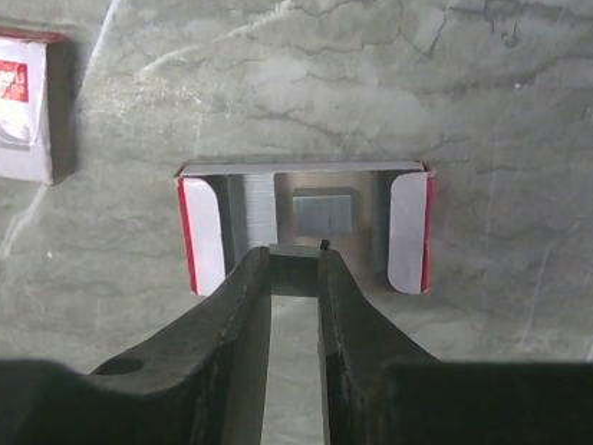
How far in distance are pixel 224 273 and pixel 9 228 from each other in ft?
0.231

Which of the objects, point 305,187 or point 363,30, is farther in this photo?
point 305,187

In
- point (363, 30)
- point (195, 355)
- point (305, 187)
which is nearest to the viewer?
point (195, 355)

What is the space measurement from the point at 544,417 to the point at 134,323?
172 millimetres

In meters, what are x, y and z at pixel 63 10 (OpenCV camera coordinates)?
(-0.061, -0.055, 0.146)

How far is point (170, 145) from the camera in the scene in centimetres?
16.0

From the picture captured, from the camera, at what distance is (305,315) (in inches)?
7.16

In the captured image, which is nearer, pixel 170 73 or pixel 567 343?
pixel 170 73

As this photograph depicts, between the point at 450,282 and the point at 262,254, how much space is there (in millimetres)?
65

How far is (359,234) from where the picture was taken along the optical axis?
166 millimetres

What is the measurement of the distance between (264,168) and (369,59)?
4.2 cm

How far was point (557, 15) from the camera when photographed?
136 millimetres

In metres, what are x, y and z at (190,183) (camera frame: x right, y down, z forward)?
(-0.029, -0.011, 0.153)

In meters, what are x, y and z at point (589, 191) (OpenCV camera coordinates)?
(0.083, -0.009, 0.156)

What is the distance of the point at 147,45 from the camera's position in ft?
0.487

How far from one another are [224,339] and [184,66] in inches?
3.47

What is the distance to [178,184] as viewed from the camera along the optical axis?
0.154 metres

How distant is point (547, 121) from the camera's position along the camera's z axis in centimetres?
14.8

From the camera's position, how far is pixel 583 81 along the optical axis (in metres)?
0.143

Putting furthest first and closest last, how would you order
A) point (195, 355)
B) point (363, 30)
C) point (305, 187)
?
1. point (305, 187)
2. point (363, 30)
3. point (195, 355)

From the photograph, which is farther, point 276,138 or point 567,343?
point 567,343

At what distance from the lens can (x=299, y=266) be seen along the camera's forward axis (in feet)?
0.467
